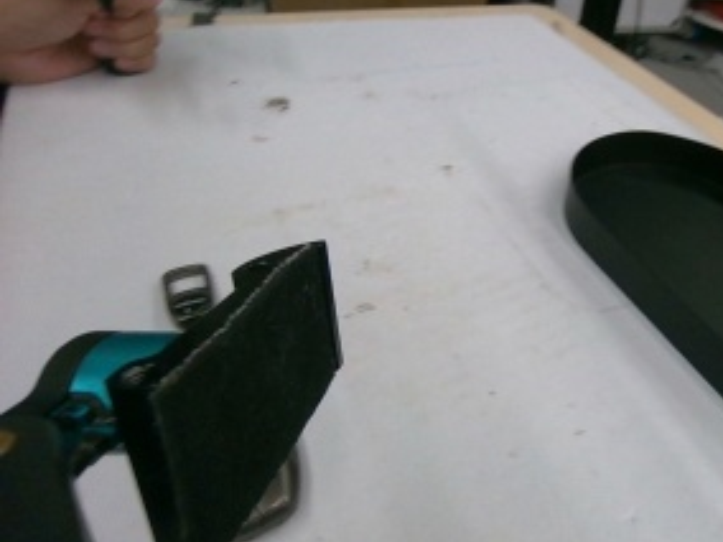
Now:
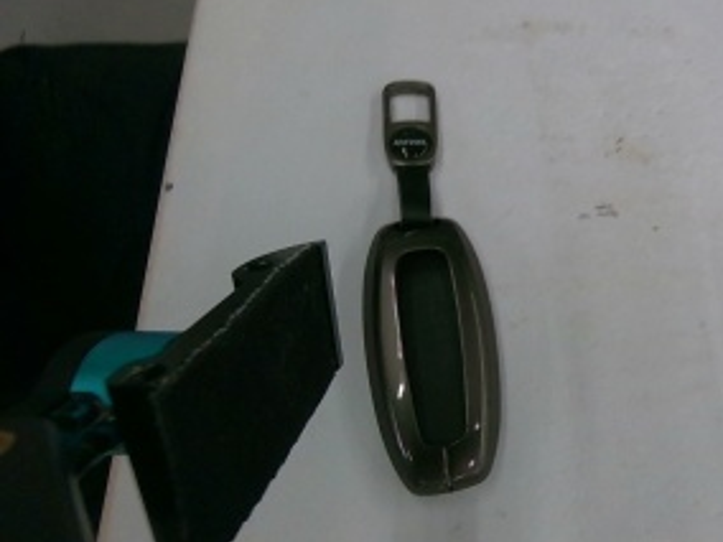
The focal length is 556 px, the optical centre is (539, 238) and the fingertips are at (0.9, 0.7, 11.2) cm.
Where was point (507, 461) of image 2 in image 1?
[316, 498]
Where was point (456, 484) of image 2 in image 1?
[265, 524]
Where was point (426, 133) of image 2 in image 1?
[204, 294]
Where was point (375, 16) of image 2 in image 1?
[147, 234]
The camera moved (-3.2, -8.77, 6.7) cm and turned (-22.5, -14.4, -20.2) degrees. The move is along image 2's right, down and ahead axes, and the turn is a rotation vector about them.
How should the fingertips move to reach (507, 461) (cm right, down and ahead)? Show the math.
Match in image 1: (316, 498)
Lens distortion: small
Without the rotation = (316, 498) rotated by (22.5, 14.4, 20.2) degrees = (446, 201)
Shift in y = 201 - 461 = -260 px
Pixels from centre = 201 - 238 = -37 px
Depth = (focal length * move down - pixels from centre * move ahead) / shift = (556 * (-8.77) - (-37) * 6.7) / (-260) = (-4876.12 - (-247.9)) / (-260) = -4628.22 / (-260) = 17.8 cm
Right of the camera = (x - centre x) * depth / focal length = (507 - 539) * 17.8 / 556 = -1.0 cm
Down from the camera = (y - centre y) * depth / focal length = (461 - 238) * 17.8 / 556 = 7.1 cm
Offset = (right, down, depth) - fingertips = (-1.0, 7.1, 17.8) - (0.9, 0.7, 11.2) = (-1.9, 6.4, 6.6) cm
Would closing now pinch that exact spot? no
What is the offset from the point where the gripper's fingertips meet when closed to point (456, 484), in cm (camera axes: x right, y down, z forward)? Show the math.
Match in image 1: (265, 524)
Lens distortion: small
Without the rotation = (265, 524) rotated by (22.5, 14.4, 20.2) degrees = (404, 205)
Shift in y = 205 - 484 = -279 px
Pixels from centre = 205 - 238 = -33 px
Depth = (focal length * move down - pixels from centre * move ahead) / shift = (556 * (-8.77) - (-33) * 6.7) / (-279) = (-4876.12 - (-221.1)) / (-279) = -4655.02 / (-279) = 16.7 cm
Right of the camera = (x - centre x) * depth / focal length = (456 - 539) * 16.7 / 556 = -2.5 cm
Down from the camera = (y - centre y) * depth / focal length = (484 - 238) * 16.7 / 556 = 7.4 cm
Offset = (right, down, depth) - fingertips = (-2.5, 7.4, 16.7) - (0.9, 0.7, 11.2) = (-3.4, 6.7, 5.5) cm
Would closing now pinch that exact spot? no
